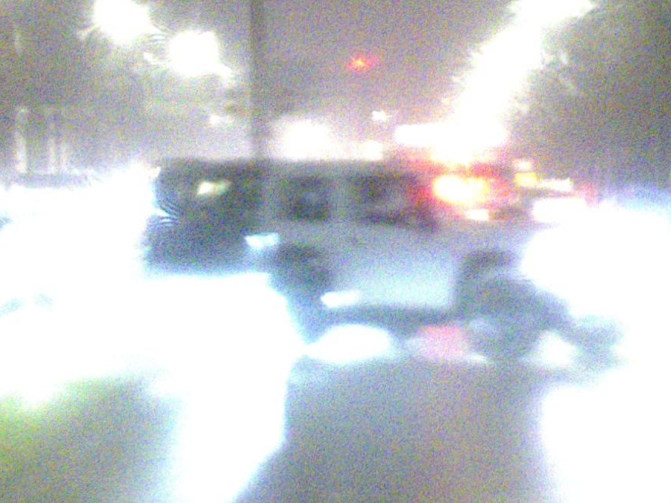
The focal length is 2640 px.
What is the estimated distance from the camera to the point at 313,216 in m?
23.5

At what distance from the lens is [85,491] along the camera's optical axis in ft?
44.5

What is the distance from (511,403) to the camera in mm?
18553

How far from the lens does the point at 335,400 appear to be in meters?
19.7

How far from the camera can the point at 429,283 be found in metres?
22.7

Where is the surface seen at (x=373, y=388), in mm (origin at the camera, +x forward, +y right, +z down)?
(19857, 281, 1023)

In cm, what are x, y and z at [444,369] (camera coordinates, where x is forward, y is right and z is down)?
(2175, 90, 96)

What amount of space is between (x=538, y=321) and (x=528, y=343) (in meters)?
0.25

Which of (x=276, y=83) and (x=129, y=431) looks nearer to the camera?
(x=129, y=431)

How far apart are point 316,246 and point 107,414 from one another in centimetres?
757

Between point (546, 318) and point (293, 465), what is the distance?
25.3ft

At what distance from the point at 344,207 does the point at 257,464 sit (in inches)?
347

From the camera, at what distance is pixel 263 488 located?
13512 mm

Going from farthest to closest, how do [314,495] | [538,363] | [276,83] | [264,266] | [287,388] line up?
[276,83], [264,266], [538,363], [287,388], [314,495]

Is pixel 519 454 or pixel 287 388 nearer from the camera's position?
pixel 519 454

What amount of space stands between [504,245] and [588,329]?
101 centimetres

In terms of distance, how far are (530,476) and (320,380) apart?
584 cm

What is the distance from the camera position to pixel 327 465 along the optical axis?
1471 centimetres

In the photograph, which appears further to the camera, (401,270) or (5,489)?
(401,270)

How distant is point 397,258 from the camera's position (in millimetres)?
23063

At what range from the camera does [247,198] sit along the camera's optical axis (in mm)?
23824

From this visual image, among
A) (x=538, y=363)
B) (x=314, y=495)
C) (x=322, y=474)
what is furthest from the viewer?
(x=538, y=363)

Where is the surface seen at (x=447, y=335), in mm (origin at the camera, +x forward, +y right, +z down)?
(22767, 964, 721)
